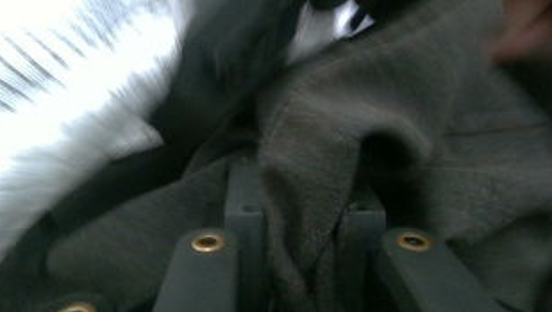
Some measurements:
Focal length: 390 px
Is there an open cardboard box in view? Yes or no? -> No.
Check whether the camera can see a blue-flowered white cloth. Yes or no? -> No.
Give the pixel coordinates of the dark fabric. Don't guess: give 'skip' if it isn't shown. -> (311, 164)
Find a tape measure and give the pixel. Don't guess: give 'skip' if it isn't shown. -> skip
